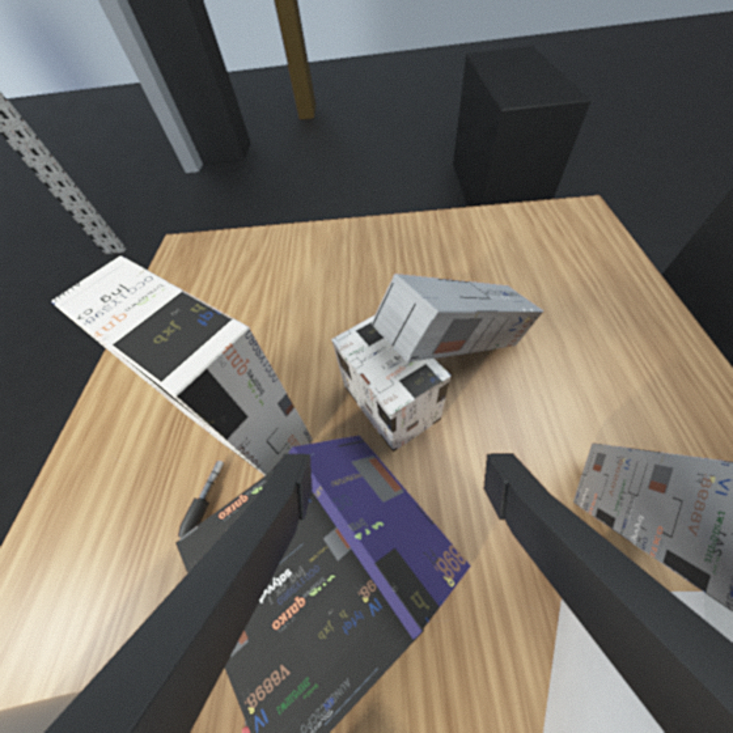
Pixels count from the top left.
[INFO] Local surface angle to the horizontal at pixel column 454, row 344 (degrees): 90
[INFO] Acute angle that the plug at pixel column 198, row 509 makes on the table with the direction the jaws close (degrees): 76
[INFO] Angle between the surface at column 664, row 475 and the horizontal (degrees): 90
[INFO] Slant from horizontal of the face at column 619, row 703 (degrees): 90
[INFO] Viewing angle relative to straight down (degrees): 35
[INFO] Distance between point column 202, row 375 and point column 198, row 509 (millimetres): 145
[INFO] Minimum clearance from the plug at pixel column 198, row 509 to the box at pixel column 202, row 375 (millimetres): 11
